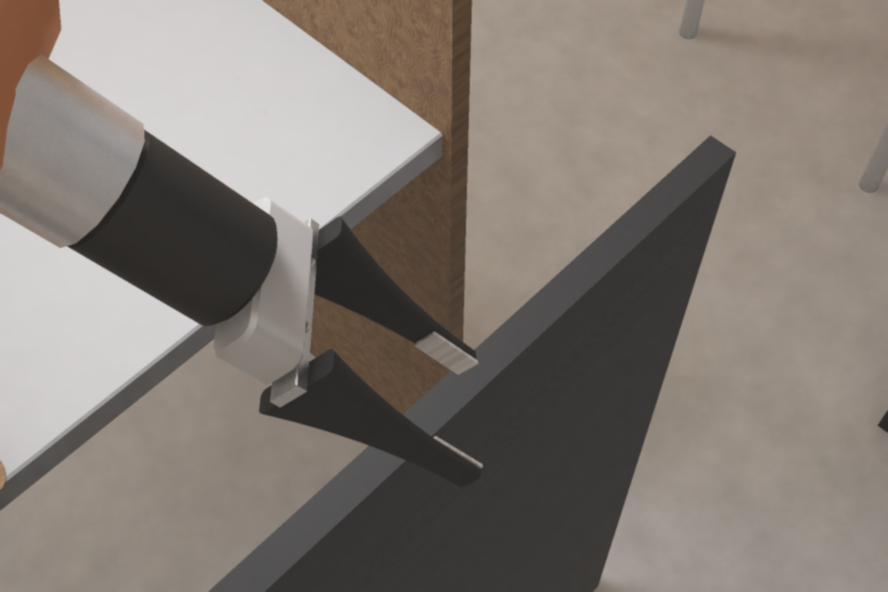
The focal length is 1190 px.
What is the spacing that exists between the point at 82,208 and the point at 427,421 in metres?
0.28

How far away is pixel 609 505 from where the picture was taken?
113.8 cm

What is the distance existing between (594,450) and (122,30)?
52.5cm

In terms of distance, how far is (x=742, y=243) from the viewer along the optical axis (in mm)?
1667

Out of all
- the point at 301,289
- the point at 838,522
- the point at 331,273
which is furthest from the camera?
the point at 838,522

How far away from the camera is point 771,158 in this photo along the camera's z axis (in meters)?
1.75

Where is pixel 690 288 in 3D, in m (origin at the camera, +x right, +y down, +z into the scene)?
(0.177, -0.006, 0.860)

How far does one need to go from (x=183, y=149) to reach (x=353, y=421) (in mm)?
518

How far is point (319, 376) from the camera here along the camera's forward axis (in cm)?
45.3

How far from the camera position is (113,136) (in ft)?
1.34

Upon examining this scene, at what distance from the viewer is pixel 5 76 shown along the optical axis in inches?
14.92

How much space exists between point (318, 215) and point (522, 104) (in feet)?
3.14

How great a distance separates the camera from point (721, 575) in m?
1.41

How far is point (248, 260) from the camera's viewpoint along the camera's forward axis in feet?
1.45

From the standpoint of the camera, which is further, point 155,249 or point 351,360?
point 351,360

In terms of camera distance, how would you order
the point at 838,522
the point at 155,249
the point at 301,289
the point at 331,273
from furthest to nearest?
the point at 838,522
the point at 331,273
the point at 301,289
the point at 155,249

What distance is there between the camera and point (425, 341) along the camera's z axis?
0.55 m

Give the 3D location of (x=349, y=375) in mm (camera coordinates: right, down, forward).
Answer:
(-36, 30, 460)

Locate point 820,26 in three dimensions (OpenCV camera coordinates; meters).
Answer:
(0.599, -0.428, 1.897)

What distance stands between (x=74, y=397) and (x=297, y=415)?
40.0 centimetres

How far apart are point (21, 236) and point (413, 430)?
51.4cm

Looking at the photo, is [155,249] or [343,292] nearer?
[155,249]
